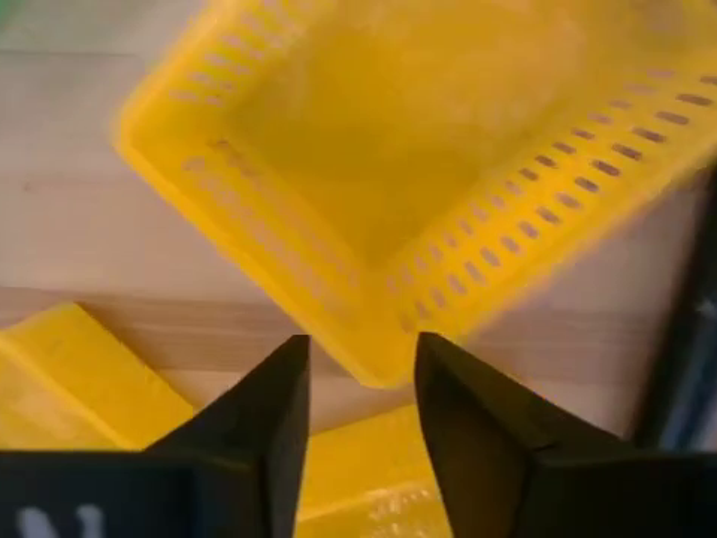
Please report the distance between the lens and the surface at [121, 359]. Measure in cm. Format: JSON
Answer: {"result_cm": 20.6}
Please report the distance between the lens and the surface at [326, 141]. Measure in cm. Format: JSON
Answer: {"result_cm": 18.5}
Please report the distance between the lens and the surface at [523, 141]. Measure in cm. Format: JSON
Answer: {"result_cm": 18.8}
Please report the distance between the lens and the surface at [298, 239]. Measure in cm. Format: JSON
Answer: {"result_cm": 17.7}
